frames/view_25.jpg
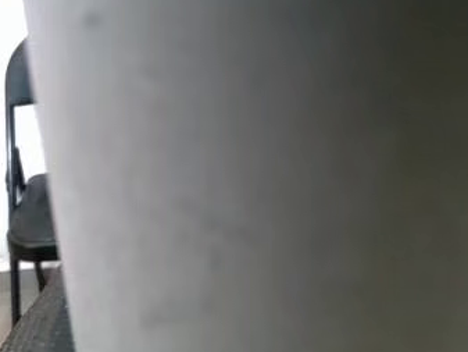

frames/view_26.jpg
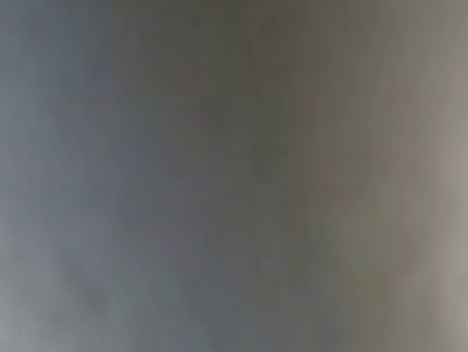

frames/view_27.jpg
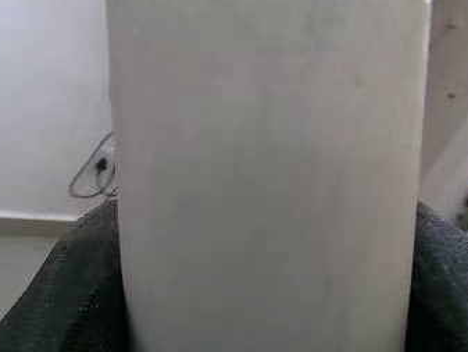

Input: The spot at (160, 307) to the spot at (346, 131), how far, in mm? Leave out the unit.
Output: 28
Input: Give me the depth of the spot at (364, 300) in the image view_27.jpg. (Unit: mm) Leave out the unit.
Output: 63
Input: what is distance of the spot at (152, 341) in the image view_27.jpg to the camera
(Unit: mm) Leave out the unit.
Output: 66
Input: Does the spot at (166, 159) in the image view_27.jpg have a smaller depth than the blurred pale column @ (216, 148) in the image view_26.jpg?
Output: no
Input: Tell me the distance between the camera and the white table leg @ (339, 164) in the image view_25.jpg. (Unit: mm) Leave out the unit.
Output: 50
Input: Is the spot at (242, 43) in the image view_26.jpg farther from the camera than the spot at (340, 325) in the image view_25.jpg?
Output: no
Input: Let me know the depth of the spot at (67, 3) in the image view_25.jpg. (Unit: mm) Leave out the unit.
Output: 51
